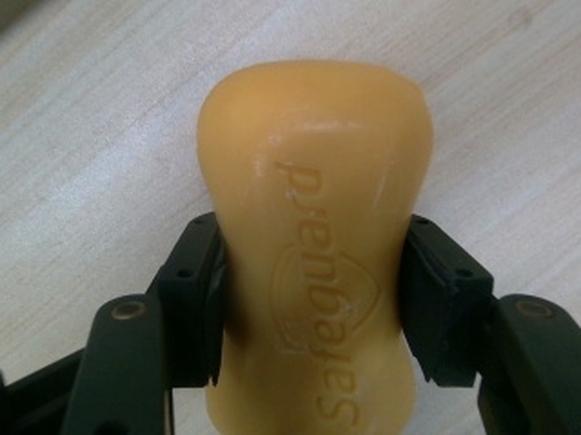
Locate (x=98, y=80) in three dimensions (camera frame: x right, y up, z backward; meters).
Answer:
(-0.047, 0.034, -0.094)

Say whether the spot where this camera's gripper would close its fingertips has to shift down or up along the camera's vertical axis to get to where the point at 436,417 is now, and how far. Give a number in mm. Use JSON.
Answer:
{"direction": "down", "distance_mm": 54}

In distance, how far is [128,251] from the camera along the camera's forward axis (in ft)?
0.336

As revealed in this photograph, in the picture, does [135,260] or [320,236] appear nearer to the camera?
[320,236]

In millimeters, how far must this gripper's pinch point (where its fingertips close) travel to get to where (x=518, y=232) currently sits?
60

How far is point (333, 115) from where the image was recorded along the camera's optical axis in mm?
73

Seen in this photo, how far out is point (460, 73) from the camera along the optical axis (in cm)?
10.4

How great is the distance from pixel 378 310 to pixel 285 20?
0.072 m

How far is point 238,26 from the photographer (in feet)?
0.315

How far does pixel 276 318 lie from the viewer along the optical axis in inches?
3.14

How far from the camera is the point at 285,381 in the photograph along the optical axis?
0.265ft

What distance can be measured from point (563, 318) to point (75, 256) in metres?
0.108

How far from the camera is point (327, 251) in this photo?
0.253 ft

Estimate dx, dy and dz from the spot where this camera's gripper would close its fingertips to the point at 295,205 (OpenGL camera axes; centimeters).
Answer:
(-0.4, 0.9, 3.8)

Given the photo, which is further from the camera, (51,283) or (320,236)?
(51,283)

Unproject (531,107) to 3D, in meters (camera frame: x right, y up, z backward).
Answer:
(0.064, 0.029, -0.108)

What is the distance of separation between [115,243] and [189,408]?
0.153ft

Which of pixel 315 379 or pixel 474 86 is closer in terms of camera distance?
pixel 315 379

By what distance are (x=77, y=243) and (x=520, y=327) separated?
3.95 inches

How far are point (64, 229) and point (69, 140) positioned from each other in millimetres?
23

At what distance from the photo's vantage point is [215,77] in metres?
0.097

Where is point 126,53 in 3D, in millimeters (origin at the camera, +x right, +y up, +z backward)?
(-40, 40, -94)

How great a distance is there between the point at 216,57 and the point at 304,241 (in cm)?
5.3

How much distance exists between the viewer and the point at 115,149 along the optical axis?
97 millimetres

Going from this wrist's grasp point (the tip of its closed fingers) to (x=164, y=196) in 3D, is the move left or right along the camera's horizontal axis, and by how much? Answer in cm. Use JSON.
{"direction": "left", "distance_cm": 3.7}
